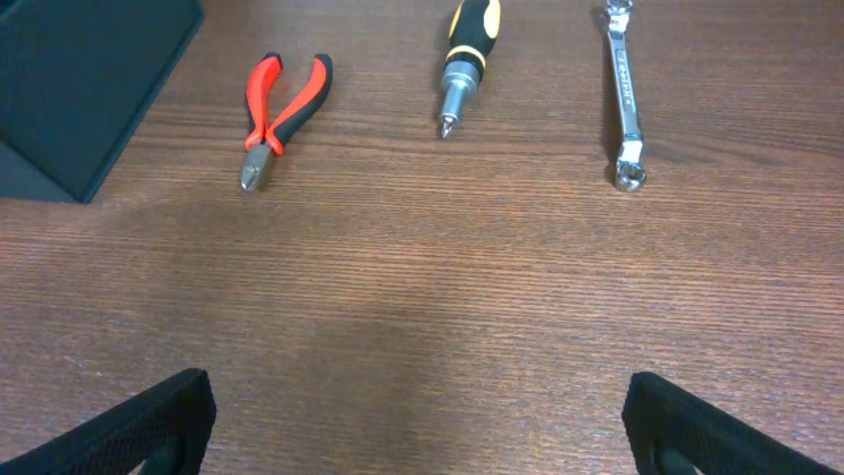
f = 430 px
Moving the yellow-black screwdriver located at (466, 53) over to the wrench located at (623, 91) requires a horizontal shift in the frame to the right.
The vertical direction in the image that takes the gripper away from the yellow-black screwdriver located at (466, 53) is down.
